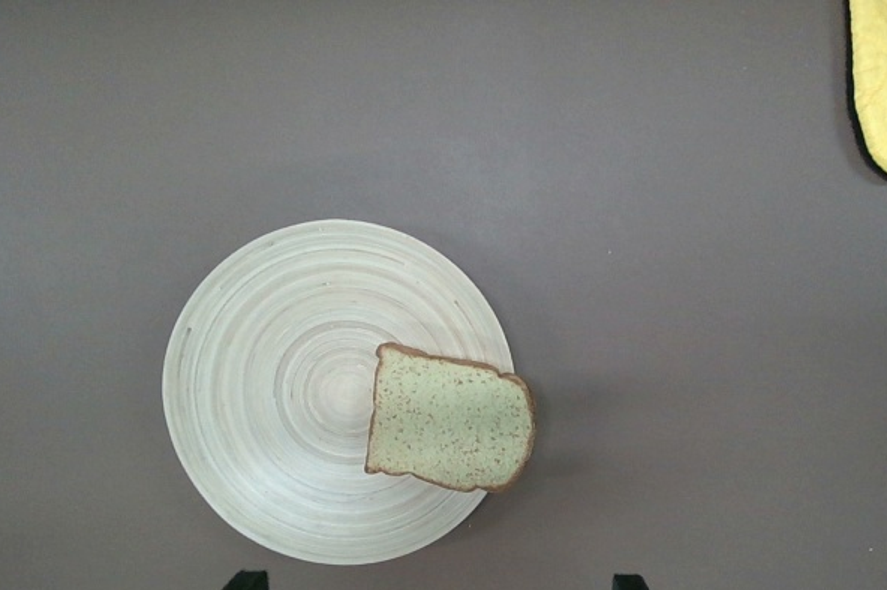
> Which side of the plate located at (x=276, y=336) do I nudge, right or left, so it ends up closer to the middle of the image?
Left
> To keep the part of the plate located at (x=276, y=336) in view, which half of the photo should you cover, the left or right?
Right
